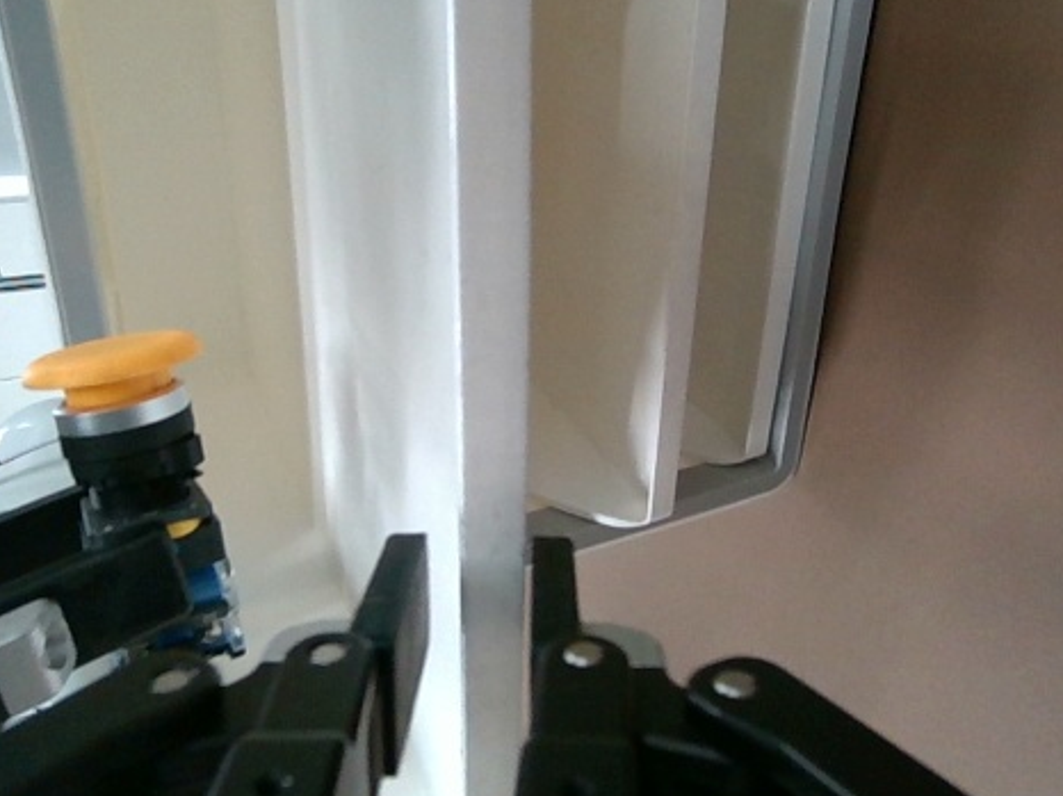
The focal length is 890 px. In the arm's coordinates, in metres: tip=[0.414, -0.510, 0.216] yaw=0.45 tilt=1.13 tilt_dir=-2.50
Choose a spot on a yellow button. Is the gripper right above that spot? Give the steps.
Yellow button: pixel (108, 372)
Going straight down, the gripper lands at: (474, 619)
Offset right in the picture ≈ -0.089 m
Offset up in the picture ≈ 0.030 m
Picture right, in the arm's axes = (cos(yaw), sin(yaw)) = (cos(0.45), sin(0.45)) = (0.900, 0.435)
Picture up, in the arm's axes = (-sin(yaw), cos(yaw)) = (-0.435, 0.900)
Move = offset right × picture right + offset up × picture up = -0.089 × (0.900, 0.435) + 0.030 × (-0.435, 0.900) = (-0.093, -0.012) m
Goal = tip + move = (0.414, -0.510) + (-0.093, -0.012) = (0.321, -0.522) m
Length of the move = √((-0.093)² + (-0.012)²) = 0.094 m
Lined up (within 0.02 m)? 0.094 ≥ 0.02, so no
